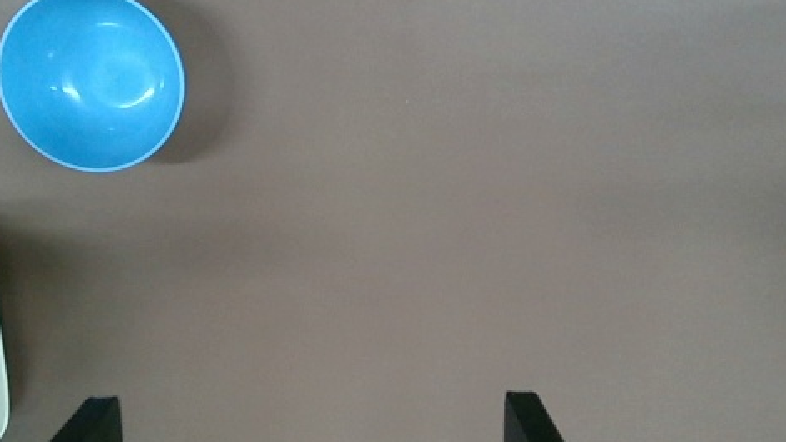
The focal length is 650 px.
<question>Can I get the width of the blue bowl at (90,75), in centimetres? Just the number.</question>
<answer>13.6</answer>
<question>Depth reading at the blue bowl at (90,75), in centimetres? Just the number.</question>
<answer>50.8</answer>
